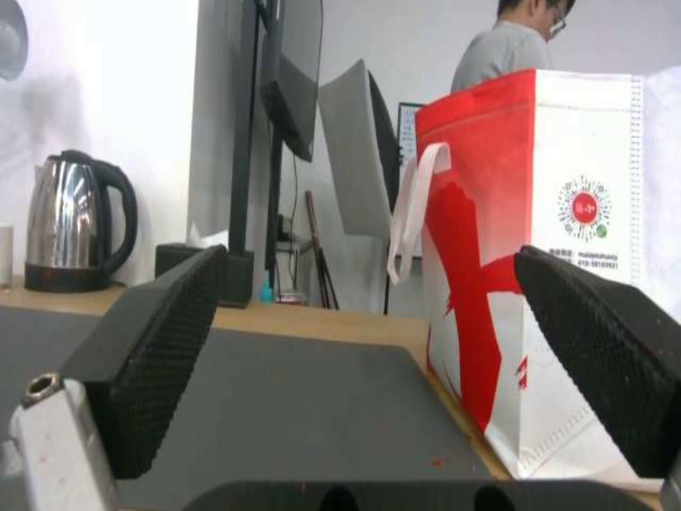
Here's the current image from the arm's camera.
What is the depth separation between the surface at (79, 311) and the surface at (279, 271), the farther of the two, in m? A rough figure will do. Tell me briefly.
Around 1.34 m deeper.
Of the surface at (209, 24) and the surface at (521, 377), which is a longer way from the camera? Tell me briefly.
The more distant is the surface at (209, 24).
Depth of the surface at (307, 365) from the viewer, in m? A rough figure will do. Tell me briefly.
Roughly 0.53 m.
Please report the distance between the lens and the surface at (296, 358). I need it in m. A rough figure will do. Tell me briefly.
Approximately 0.55 m.
